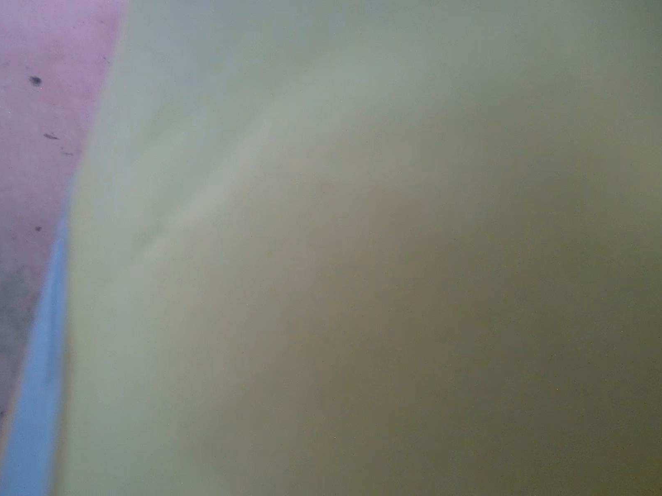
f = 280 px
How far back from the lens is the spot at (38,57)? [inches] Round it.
About 4 inches
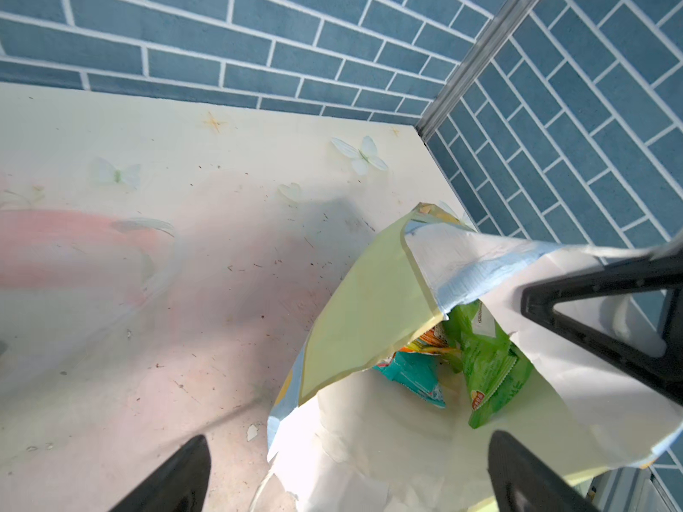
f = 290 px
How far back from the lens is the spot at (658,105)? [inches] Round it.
About 17 inches
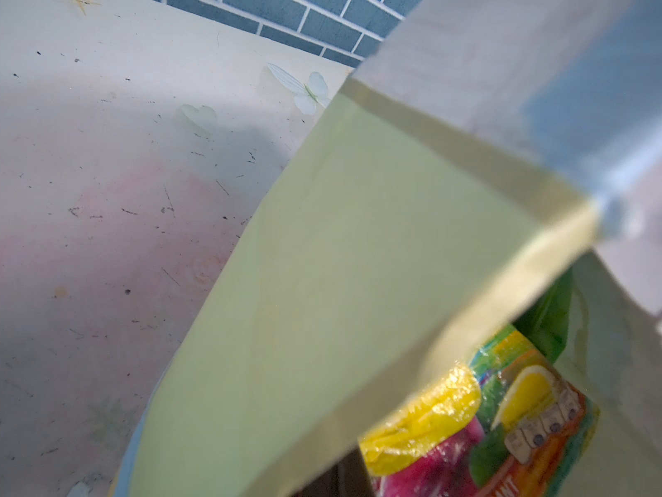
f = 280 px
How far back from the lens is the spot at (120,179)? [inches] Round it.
About 9 inches
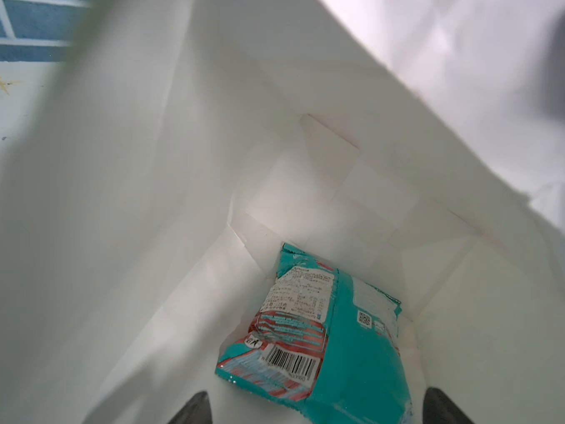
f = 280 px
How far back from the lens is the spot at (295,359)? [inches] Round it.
About 6 inches
